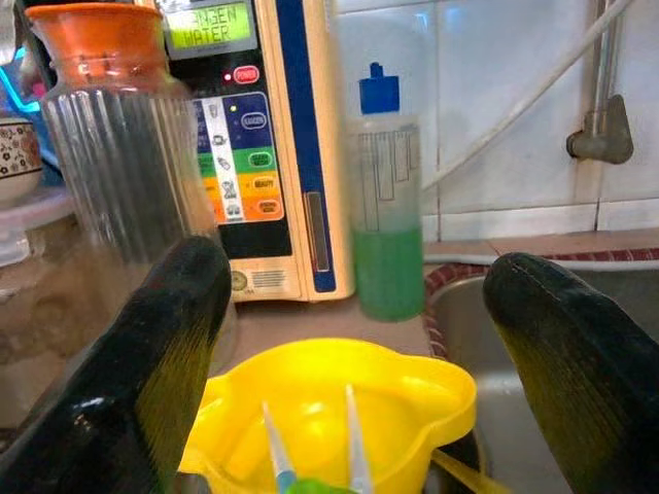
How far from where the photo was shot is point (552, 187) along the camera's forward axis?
497 millimetres

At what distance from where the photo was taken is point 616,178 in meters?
0.49

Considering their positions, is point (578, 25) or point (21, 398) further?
point (578, 25)

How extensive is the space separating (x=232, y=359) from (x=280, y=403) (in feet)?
0.37

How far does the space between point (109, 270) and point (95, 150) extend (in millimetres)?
81

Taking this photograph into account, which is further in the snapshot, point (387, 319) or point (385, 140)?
point (387, 319)

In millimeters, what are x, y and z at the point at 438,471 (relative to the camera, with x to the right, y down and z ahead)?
(49, 105, 188)

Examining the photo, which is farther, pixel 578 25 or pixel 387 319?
pixel 578 25

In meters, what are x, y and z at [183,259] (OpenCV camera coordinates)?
(-0.031, 0.003, 0.087)

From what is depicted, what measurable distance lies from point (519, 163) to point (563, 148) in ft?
0.17

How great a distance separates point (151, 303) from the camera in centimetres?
7.1

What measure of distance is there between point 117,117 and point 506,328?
24.8 centimetres

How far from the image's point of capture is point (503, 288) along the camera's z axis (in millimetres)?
95

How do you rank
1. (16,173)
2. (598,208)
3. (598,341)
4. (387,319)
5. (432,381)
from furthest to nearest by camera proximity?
(598,208) → (387,319) → (16,173) → (432,381) → (598,341)

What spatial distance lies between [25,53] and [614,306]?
1.470 ft

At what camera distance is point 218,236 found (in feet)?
1.06

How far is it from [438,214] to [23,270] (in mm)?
422

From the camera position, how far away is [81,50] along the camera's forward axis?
0.24 meters

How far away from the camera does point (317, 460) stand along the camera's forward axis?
8.33 inches

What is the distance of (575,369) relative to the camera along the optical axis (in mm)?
71

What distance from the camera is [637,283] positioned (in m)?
0.43

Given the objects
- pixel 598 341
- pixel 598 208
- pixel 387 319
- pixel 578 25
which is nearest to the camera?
pixel 598 341

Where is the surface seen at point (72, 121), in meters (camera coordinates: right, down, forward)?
(-0.153, -0.072, 0.243)
